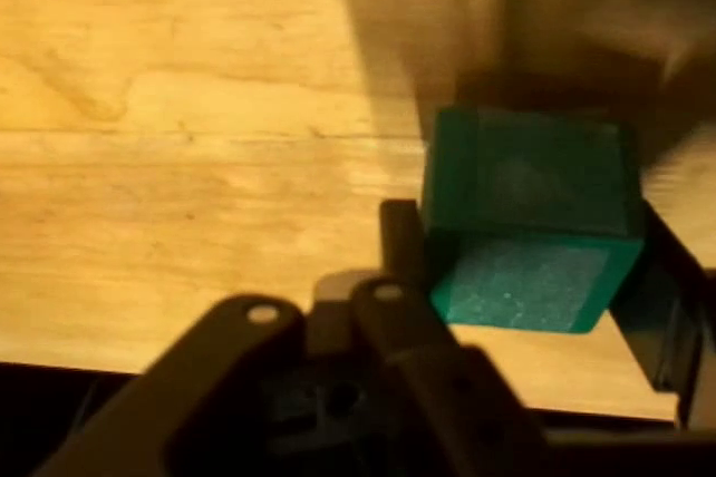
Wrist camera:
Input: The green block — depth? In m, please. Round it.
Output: 0.15m from the camera.
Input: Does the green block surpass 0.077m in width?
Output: no
